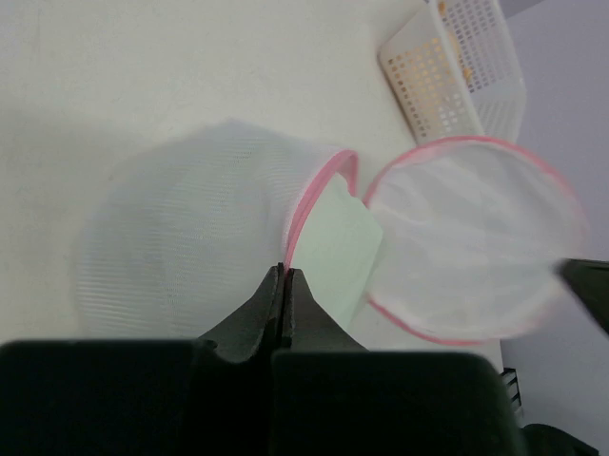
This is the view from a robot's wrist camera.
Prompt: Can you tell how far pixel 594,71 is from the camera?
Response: roughly 26.0 in

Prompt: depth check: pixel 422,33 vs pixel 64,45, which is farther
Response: pixel 422,33

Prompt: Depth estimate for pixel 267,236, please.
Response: roughly 12.7 in

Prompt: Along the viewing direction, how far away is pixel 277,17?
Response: roughly 15.1 in

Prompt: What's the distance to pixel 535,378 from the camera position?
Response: roughly 27.6 in

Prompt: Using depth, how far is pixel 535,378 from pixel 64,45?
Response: roughly 33.7 in

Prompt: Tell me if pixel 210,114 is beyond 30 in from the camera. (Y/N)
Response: N

